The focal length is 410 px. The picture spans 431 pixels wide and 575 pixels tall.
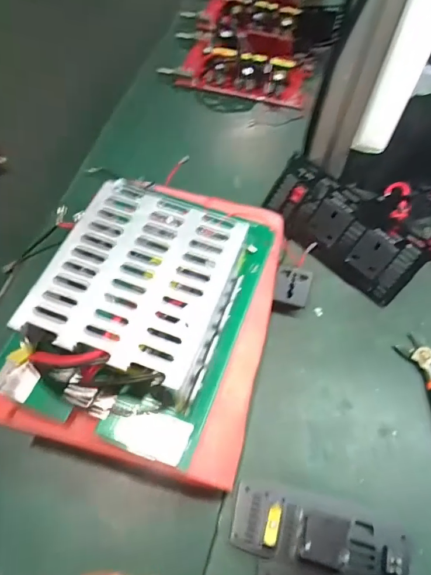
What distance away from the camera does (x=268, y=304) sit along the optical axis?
0.409 meters

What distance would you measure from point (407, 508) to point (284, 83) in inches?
23.03

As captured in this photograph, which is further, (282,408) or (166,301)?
(282,408)

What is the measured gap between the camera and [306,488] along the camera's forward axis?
1.136 ft

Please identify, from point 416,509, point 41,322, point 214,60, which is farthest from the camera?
point 214,60

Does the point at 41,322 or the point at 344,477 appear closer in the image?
the point at 41,322

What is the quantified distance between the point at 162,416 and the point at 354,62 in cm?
35.1

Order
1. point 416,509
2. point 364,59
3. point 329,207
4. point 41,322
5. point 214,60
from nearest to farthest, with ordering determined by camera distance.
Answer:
point 41,322
point 416,509
point 364,59
point 329,207
point 214,60

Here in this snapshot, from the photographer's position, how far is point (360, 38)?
37.1 centimetres

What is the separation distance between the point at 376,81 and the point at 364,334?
0.240m

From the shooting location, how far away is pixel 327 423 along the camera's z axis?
38.2cm

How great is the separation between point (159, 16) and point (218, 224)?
686 mm

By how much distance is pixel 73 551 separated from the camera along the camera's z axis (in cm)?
32.5

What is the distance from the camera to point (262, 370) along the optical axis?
404 mm

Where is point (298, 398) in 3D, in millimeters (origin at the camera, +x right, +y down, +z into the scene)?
(81, 109, 394)

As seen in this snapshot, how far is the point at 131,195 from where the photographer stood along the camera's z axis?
1.236 feet

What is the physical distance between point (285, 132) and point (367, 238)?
0.806ft

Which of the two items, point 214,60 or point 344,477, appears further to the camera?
point 214,60

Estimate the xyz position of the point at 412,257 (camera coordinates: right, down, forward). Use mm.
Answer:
(201, -29, 431)

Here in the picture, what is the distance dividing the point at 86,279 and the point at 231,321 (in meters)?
0.129

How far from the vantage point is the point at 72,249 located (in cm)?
33.9

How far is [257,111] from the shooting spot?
631 millimetres

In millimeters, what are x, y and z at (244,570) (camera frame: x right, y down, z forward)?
(23, 225, 308)
